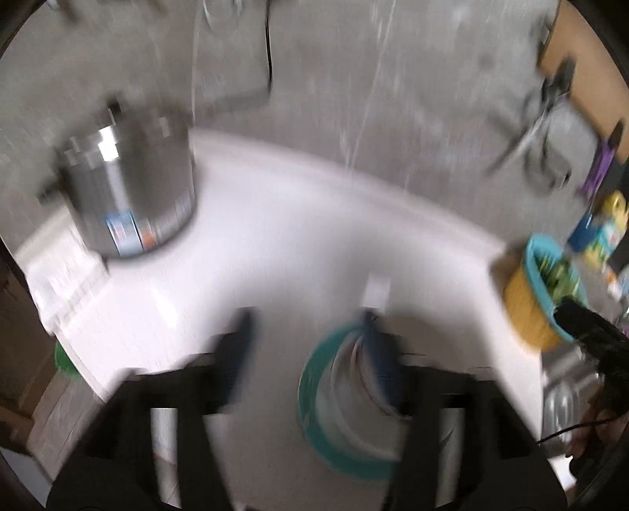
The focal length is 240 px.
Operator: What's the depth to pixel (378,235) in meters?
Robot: About 0.450 m
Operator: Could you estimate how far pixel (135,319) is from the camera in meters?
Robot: About 0.243 m
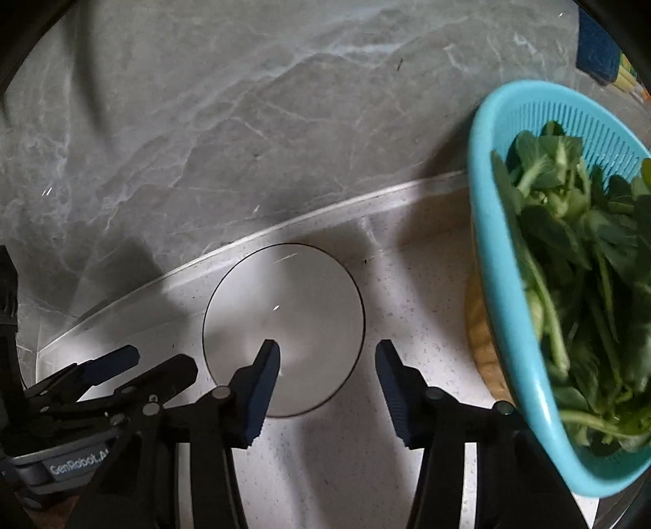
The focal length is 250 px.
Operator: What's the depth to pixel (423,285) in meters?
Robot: About 0.206 m
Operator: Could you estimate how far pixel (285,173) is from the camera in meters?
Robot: About 0.168 m
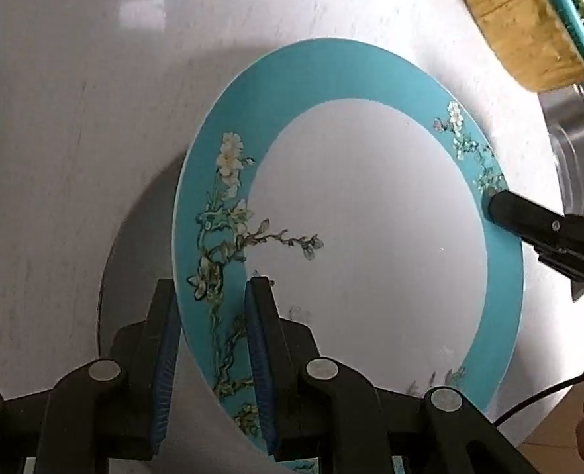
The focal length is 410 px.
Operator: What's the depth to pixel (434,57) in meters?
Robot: About 0.353 m
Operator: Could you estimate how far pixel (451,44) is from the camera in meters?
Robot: About 0.381 m
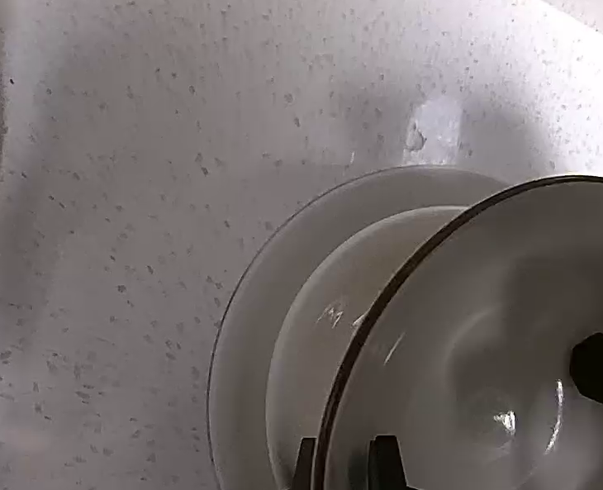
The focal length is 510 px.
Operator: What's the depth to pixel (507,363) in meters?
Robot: About 0.145 m
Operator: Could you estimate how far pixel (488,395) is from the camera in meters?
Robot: About 0.142 m
